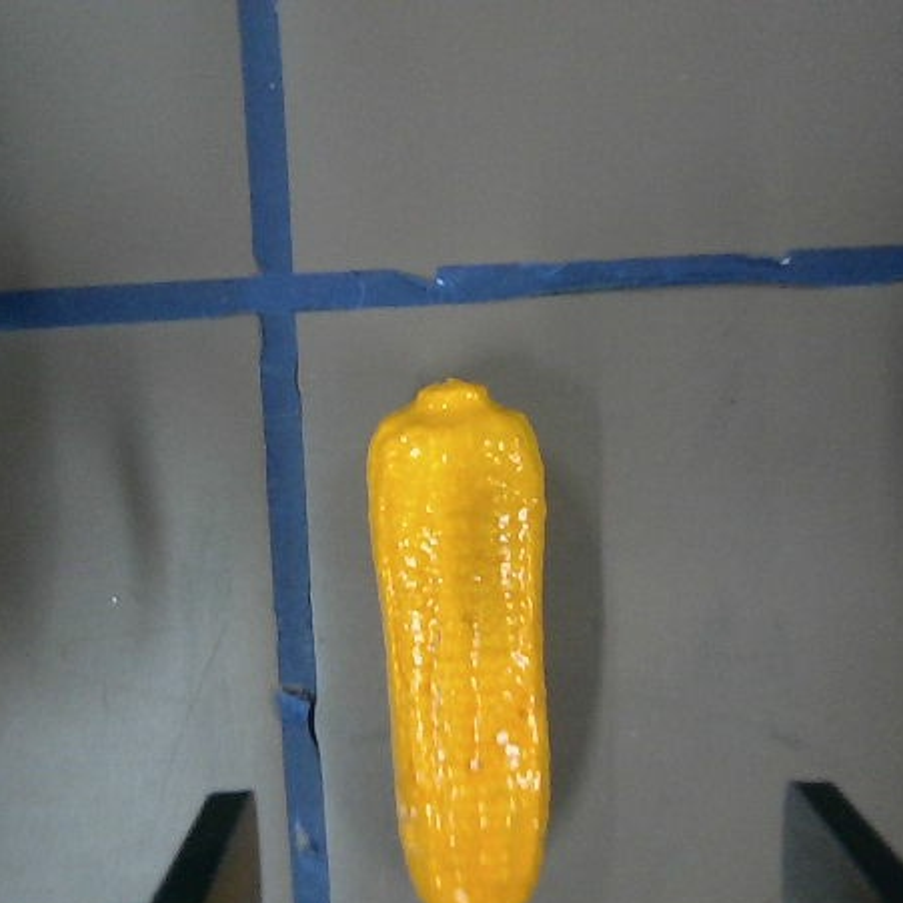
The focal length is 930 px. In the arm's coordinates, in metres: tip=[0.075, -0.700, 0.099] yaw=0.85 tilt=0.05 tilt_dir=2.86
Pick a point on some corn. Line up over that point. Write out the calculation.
Corn: pixel (463, 683)
Where the gripper would land: (505, 729)
Error right in the picture ≈ -0.010 m
Error up in the picture ≈ 0.011 m
Picture right, in the arm's axes = (cos(yaw), sin(yaw)) = (cos(0.85), sin(0.85)) = (0.660, 0.751)
Picture up, in the arm's axes = (-sin(yaw), cos(yaw)) = (-0.751, 0.660)
Move = error right · picture right + error up · picture up = -0.010 · (0.660, 0.751) + 0.011 · (-0.751, 0.660) = (-0.015, 0.000) m
Goal = tip + move = (0.075, -0.700) + (-0.015, 0.000) = (0.060, -0.700) m
Length of the move = √((-0.015)² + 0.000²) = 0.015 m
Already lined up (within 0.02 m)? 0.015 < 0.02, so yes
